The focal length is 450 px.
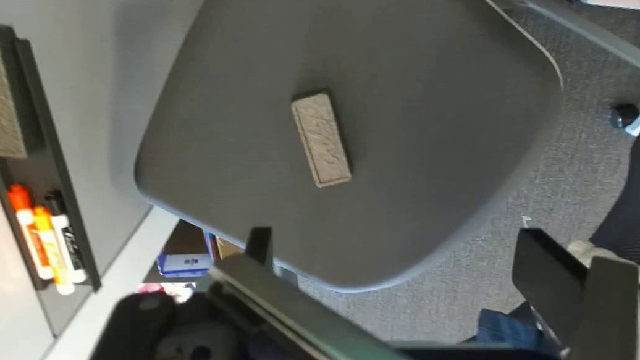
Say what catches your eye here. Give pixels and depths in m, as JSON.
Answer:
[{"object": "dark chair seat", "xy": [406, 78], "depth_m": 0.555}]

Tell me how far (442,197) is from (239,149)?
28.4cm

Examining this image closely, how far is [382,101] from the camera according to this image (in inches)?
22.47

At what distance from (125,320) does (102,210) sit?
2.306 feet

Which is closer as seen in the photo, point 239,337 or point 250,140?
point 239,337

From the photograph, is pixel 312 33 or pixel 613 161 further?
pixel 613 161

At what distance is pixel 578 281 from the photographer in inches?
4.98

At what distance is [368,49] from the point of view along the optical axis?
1.782ft

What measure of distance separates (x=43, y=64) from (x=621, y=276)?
64.5 cm

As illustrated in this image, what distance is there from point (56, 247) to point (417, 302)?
157.0 cm

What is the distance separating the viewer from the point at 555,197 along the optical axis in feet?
5.149

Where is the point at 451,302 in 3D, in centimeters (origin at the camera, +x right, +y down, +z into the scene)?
(53.0, 49.5, 184.8)

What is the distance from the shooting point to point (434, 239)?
2.142 feet

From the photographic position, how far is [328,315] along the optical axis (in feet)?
0.303

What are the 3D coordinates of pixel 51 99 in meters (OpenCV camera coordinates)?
(-0.352, -0.105, 0.586)

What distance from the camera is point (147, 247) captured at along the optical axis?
2.996 ft

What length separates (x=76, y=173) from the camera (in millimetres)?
647

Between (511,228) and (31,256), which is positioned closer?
(31,256)
